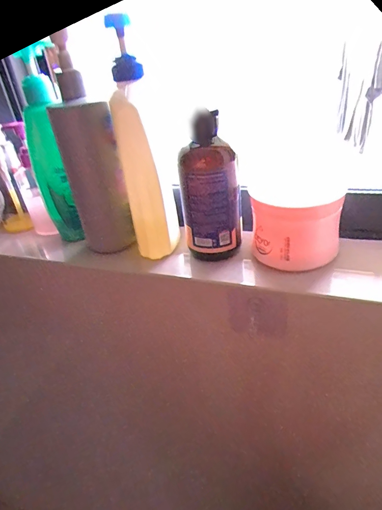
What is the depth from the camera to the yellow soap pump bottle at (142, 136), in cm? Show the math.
Edge pixels: (115, 13), (166, 256)
Real size across the view ≈ 28.2 cm
Size in the image = sqrt((166 - 115)^2 + (256 - 13)^2) = 248 px
Focal length ≈ 360 px
Depth = focal length * real size / size in the image = 360 * 28.2 / 248 = 40.9 cm
